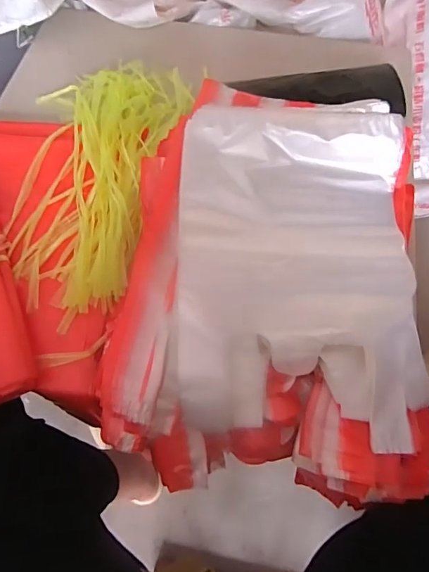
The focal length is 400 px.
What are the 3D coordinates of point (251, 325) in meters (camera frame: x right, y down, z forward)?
(0.043, 0.046, 0.481)

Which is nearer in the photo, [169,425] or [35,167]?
[169,425]

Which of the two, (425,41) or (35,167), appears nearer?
(35,167)

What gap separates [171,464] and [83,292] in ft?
0.859

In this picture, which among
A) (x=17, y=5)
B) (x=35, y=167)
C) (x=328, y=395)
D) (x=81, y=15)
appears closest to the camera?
(x=328, y=395)

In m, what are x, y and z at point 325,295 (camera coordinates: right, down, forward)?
(0.132, 0.010, 0.490)

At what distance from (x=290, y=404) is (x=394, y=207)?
30.2cm

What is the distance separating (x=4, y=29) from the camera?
2.642 feet

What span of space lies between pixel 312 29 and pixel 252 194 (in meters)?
0.622

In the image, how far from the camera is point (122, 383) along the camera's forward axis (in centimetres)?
47.3

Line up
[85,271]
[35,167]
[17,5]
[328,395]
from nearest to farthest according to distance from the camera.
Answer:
[328,395], [85,271], [35,167], [17,5]

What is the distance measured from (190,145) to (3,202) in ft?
1.157

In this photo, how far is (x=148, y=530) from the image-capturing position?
86.4 cm

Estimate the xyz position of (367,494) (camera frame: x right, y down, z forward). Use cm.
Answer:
(17.6, 24.1, 48.3)

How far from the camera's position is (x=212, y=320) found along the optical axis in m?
0.479

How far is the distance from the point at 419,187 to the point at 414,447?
801 millimetres

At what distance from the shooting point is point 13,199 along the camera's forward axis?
669 millimetres

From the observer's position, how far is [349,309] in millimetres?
486

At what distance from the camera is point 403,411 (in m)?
0.470

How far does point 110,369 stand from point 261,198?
283 mm

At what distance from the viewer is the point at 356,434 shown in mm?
463

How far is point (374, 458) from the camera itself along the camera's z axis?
452 millimetres

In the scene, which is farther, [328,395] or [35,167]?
[35,167]
